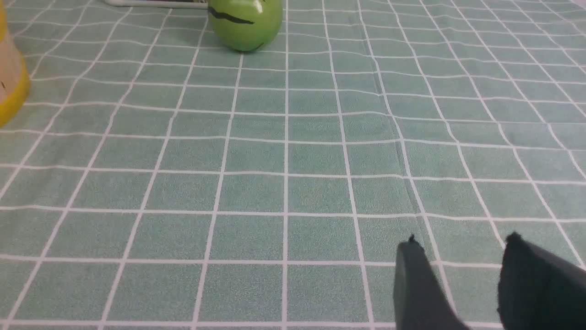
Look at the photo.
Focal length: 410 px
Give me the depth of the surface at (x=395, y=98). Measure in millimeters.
Somewhere near 395 millimeters.
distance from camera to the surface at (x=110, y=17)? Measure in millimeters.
Depth: 493 millimeters.
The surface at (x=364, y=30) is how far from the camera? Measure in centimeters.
It's roughly 50.1 centimeters from the lens.
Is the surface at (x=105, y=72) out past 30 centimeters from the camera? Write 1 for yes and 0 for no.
1
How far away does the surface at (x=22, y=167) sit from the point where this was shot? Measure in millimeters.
Approximately 302 millimeters.
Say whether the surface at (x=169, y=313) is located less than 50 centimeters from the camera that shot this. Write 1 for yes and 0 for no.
1
